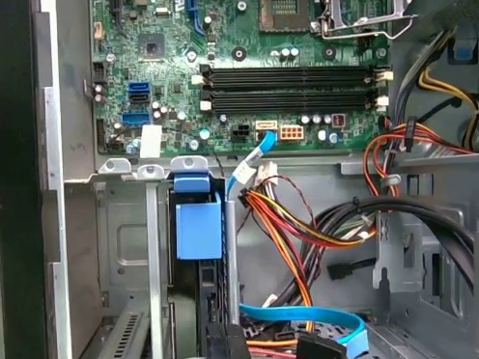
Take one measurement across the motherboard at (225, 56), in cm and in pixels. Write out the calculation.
Actual span: about 24.6 cm
Endpoints: (93, 56), (388, 56)
Span in pixels = 388 - 93 = 295 px
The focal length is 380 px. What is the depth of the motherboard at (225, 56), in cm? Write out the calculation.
Depth = focal length * actual span / span in pixels = 380 * 24.6 / 295 = 31.7 cm
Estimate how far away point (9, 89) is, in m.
0.16
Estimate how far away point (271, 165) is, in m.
0.32
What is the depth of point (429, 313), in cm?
27.5
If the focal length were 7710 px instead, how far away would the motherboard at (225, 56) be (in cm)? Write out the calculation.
Depth = focal length * actual span / span in pixels = 7710 * 24.6 / 295 = 642.9 cm
